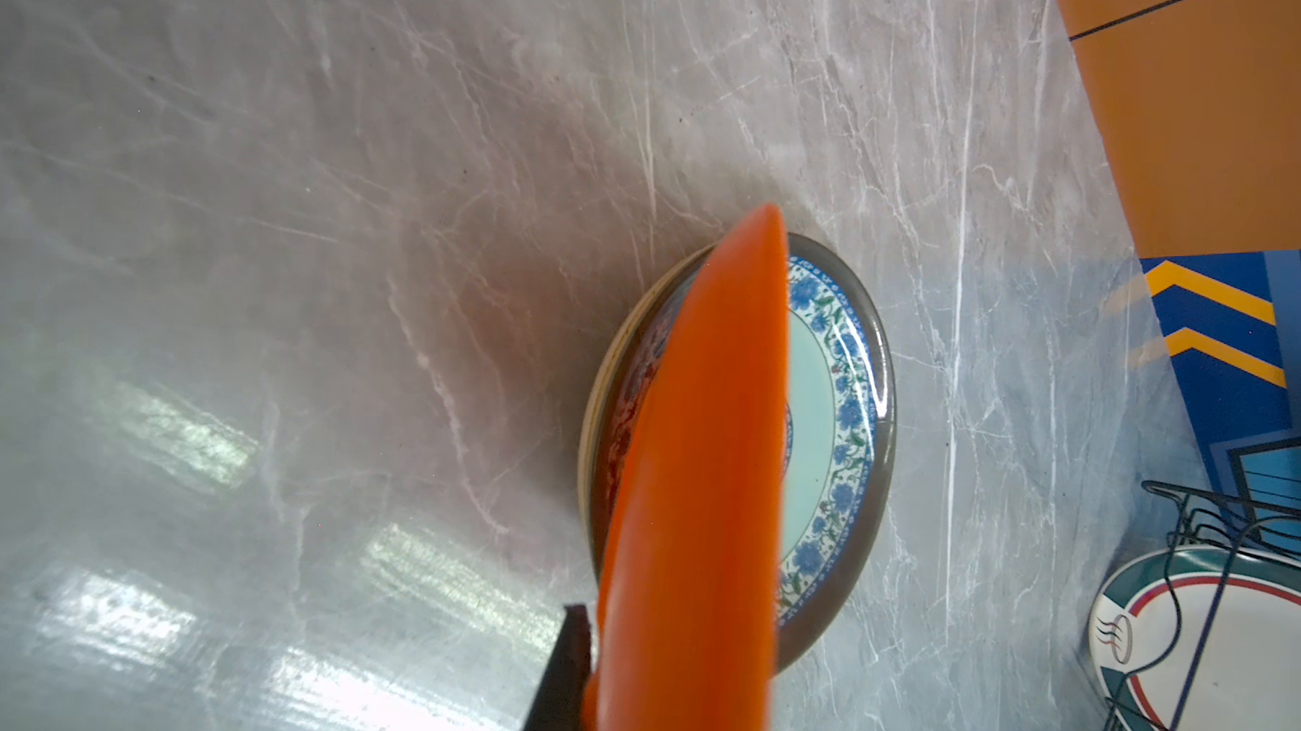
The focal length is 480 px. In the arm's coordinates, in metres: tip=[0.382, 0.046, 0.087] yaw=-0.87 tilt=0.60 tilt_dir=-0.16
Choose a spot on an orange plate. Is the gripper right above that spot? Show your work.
Orange plate: at (665, 639)
Spot straight below the gripper: (506, 502)
Gap right in the picture ≈ -0.008 m (as if seen from straight overhead; perspective puts the point's pixel right of the landing spot)
Gap up in the picture ≈ 0.020 m (as if seen from straight overhead; perspective puts the point's pixel below the landing spot)
Picture right, in the arm's axes = (cos(yaw), sin(yaw)) = (cos(-0.87), sin(-0.87)) = (0.645, -0.764)
Picture up, in the arm's axes = (-sin(yaw), cos(yaw)) = (0.764, 0.645)
Move = gap right × picture right + gap up × picture up = -0.008 × (0.645, -0.764) + 0.020 × (0.764, 0.645) = (0.010, 0.019) m
Target = tip + move = (0.382, 0.046) + (0.010, 0.019) = (0.392, 0.065) m
Length of the move = √(0.010² + 0.019²) = 0.021 m
Lined up (within 0.02 m)? 0.021 ≥ 0.02, so no
